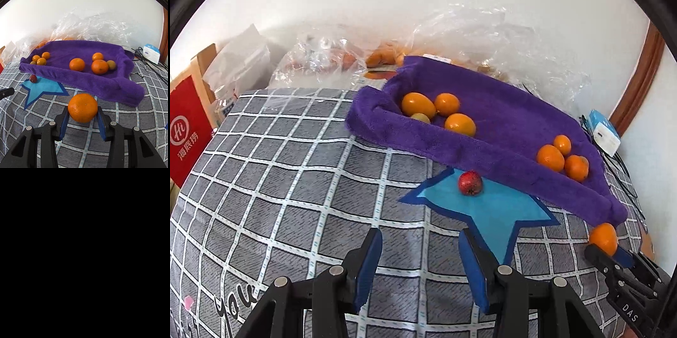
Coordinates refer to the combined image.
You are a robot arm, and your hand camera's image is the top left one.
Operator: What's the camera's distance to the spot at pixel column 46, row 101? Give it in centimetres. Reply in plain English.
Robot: Seen from the camera, the spot at pixel column 46, row 101 lies at a depth of 15.3 cm.
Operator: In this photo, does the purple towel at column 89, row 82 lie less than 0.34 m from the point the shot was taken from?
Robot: Yes.
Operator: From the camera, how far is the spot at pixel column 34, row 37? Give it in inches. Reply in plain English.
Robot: Relative to the camera, the spot at pixel column 34, row 37 sits at a depth of 17.8 in.
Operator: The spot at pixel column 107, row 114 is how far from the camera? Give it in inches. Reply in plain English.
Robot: Seen from the camera, the spot at pixel column 107, row 114 lies at a depth of 4.9 in.
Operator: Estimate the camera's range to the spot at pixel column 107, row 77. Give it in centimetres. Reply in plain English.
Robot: The spot at pixel column 107, row 77 sits 18.1 cm from the camera.
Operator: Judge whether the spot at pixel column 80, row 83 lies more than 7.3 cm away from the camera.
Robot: Yes.
